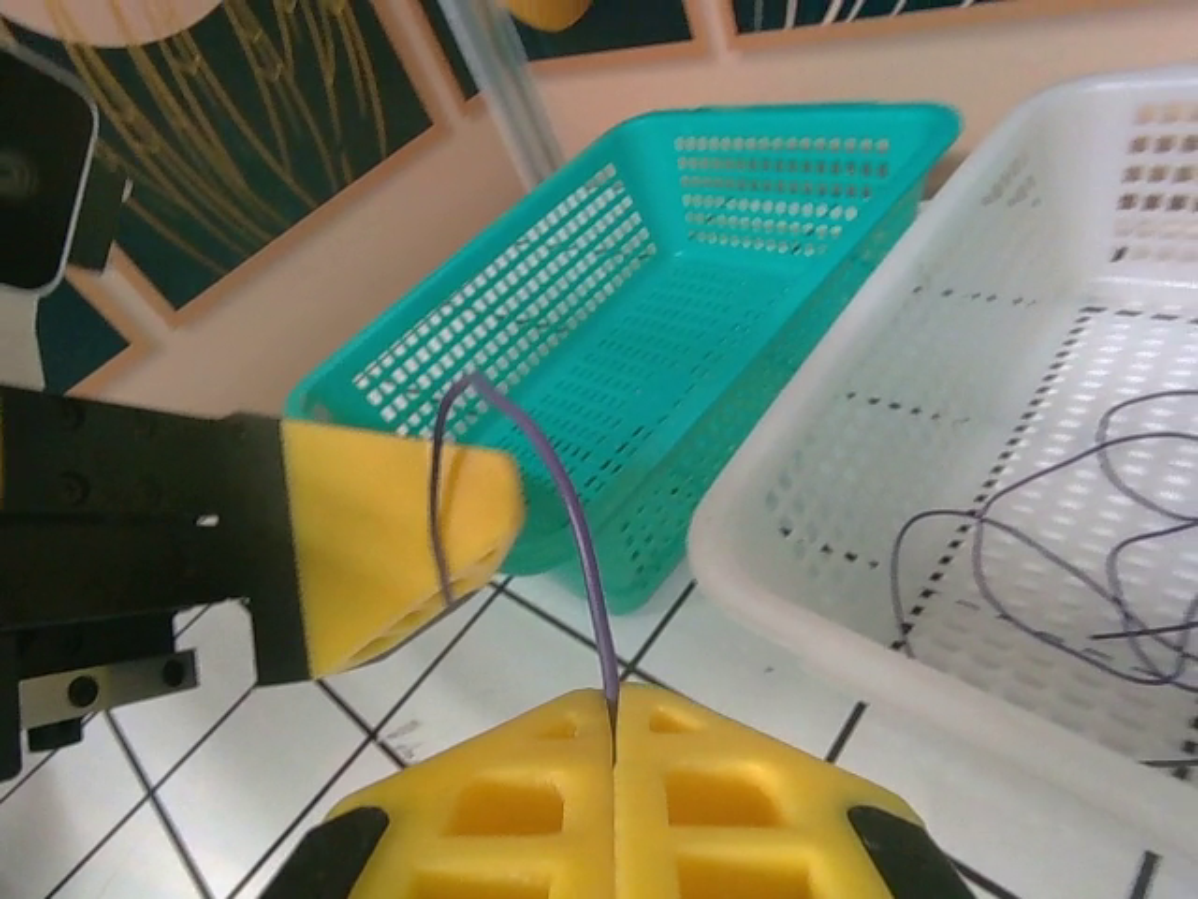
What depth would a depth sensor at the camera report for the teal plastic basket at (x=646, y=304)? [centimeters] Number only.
55.5
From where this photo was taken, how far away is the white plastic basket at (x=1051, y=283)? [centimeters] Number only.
40.1
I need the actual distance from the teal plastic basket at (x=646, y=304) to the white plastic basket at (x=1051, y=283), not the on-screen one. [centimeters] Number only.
26.2
